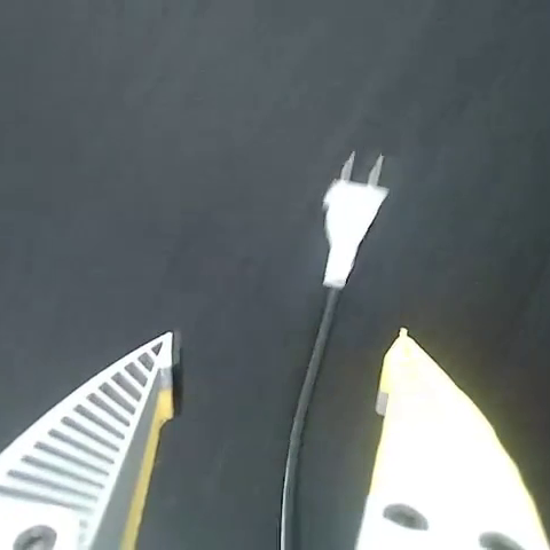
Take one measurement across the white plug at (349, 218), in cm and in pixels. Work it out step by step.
True size ≈ 2.1 cm
Edges: (325, 207), (368, 227)
Size in pixels = √((368 − 325)² + (227 − 207)²) = 47 px
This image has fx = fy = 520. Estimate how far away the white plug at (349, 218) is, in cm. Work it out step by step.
Distance = focal length × true size ÷ size in pixels = 520 × 2.1 ÷ 47 = 23.2 cm
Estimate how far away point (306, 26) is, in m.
0.247
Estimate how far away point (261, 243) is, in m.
0.237
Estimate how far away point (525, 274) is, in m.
0.229
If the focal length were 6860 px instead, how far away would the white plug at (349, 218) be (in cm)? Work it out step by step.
Distance = focal length × true size ÷ size in pixels = 6860 × 2.1 ÷ 47 = 306.5 cm
